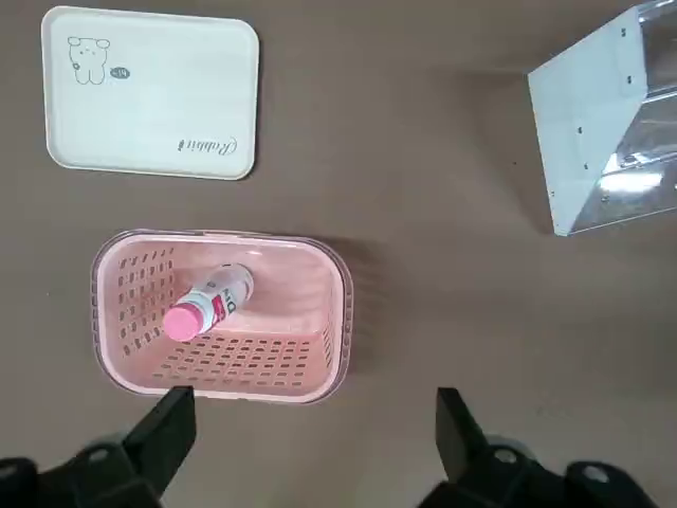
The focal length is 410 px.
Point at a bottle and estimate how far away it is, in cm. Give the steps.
Pixel: (215, 298)
Opposite edges: (195, 285), (221, 320)
Apparent span = √((221 − 195)² + (320 − 285)²) = 44 px
Real span ≈ 5.3 cm
Depth = focal length × real span / apparent span = 410 × 5.3 / 44 = 49.4 cm
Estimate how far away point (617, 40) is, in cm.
39.9
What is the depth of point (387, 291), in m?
0.638
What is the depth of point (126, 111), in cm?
59.8
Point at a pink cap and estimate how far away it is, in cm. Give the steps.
Pixel: (182, 322)
Opposite edges: (168, 336), (196, 308)
Apparent span = √((196 − 168)² + (336 − 308)²) = 40 px
Real span ≈ 4.1 cm
Depth = focal length × real span / apparent span = 410 × 4.1 / 40 = 42.0 cm
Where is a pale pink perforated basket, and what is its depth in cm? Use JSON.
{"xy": [280, 349], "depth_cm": 60.7}
